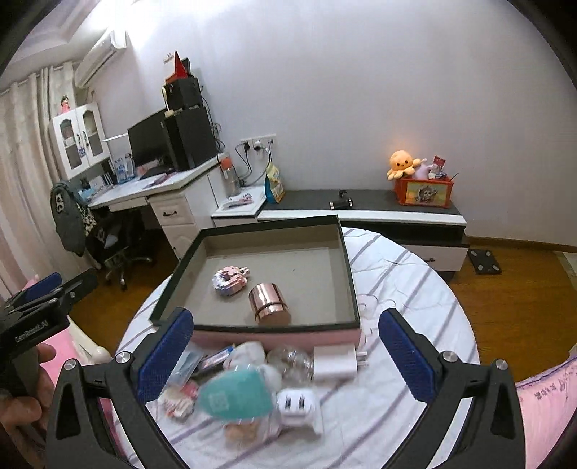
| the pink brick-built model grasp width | 2.6 in |
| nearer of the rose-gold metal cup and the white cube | the white cube |
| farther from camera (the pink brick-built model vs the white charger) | the pink brick-built model |
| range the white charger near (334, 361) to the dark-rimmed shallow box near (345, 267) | 5.3 in |
